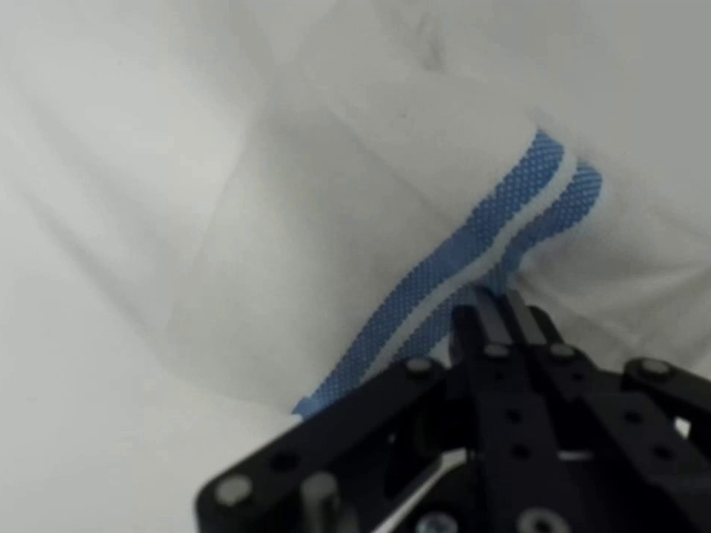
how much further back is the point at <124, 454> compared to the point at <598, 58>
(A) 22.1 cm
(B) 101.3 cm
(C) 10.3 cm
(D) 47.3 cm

C

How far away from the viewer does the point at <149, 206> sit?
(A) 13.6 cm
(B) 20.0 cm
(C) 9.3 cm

B

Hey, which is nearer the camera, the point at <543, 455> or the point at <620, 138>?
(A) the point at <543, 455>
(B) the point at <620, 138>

A

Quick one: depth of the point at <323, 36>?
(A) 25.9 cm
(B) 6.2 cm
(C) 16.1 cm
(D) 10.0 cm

C

